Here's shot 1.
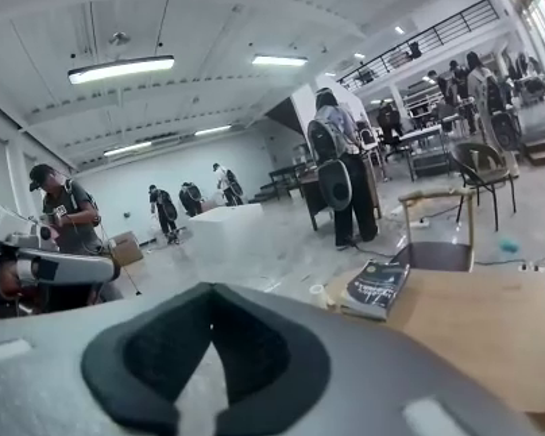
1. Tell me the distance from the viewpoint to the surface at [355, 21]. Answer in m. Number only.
2.58
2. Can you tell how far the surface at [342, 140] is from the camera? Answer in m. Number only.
1.83
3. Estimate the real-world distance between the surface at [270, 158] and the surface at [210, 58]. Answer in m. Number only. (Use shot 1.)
2.97
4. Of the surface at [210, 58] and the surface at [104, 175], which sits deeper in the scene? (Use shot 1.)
surface at [104, 175]
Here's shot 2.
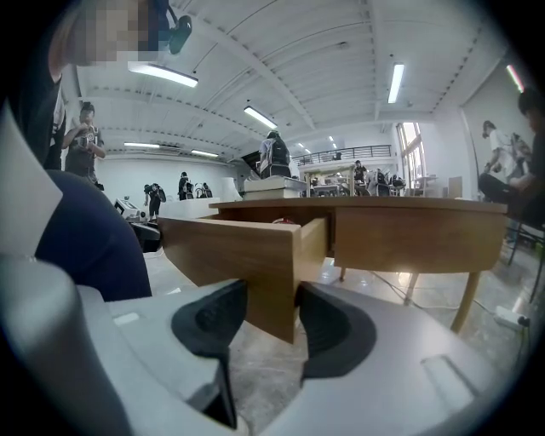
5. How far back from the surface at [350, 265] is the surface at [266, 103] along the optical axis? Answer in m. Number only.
2.42
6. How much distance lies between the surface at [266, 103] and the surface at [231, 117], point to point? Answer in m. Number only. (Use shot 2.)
1.14
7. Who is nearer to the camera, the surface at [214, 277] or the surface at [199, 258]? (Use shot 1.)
surface at [214, 277]
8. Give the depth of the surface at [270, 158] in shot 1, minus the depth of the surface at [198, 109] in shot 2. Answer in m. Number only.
2.70
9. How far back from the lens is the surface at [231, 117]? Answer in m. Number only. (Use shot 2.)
3.09
